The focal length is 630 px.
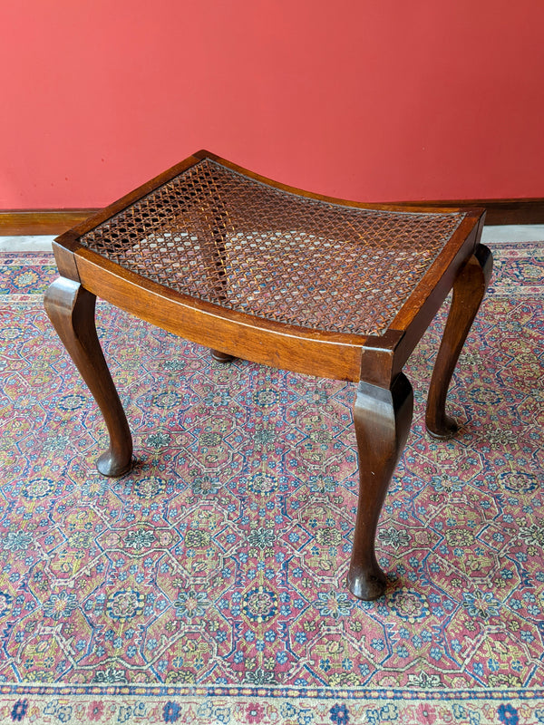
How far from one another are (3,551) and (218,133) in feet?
5.10

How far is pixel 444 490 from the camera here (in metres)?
1.42

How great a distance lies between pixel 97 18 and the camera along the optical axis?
204 cm

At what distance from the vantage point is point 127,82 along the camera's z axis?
7.03 feet

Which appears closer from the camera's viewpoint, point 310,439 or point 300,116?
point 310,439

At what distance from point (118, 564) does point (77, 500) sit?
0.21m

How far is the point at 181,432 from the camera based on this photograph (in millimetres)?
1597

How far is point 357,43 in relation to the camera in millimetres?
2055

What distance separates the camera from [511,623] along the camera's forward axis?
45.8 inches

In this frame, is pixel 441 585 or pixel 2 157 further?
pixel 2 157

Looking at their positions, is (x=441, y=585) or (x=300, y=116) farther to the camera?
(x=300, y=116)

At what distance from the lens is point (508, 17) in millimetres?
2010

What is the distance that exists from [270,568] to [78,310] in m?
0.64

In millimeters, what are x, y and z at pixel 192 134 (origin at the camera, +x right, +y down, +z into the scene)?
(-281, -807, 2234)

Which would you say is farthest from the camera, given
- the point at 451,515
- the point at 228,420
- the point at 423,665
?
the point at 228,420

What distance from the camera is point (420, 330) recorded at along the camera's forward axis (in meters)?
1.05

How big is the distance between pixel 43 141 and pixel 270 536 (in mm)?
1706

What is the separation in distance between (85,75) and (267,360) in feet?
5.20

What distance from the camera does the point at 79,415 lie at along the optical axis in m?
1.66

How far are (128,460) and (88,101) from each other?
1368mm

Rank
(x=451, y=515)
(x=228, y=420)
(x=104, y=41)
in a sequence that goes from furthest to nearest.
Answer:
(x=104, y=41) > (x=228, y=420) > (x=451, y=515)

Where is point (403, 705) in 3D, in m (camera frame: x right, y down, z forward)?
(0.22, 0.57, 1.06)

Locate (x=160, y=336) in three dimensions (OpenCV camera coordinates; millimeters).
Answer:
(-340, -79, 1930)
